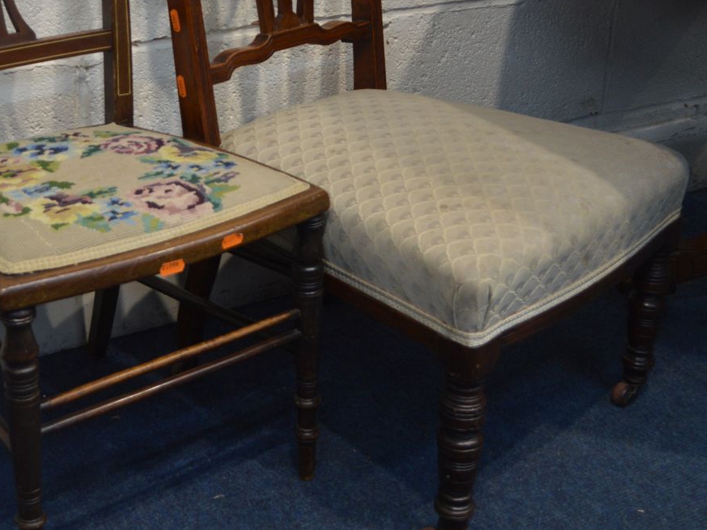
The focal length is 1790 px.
### Camera-to-pixel (275, 488) range? Use m.
2.29

### From this vantage point, how far off is the turned front leg seen at (24, 445)? Use m.
1.99

### How much distance separates the camera from the floral needlepoint seat? Use m.
2.09

### i need the depth for the quilted cream seat cushion seen at (469, 203)
Use m.
2.12

### How much distance separates the camera from pixel (660, 492)? Use m.
2.29

### For this image, determine the depth of pixel (524, 443). Use m.
2.38

### how far apart the floral needlepoint seat seen at (90, 193) and the turned front leg seen at (24, 445)
Use m.
0.30

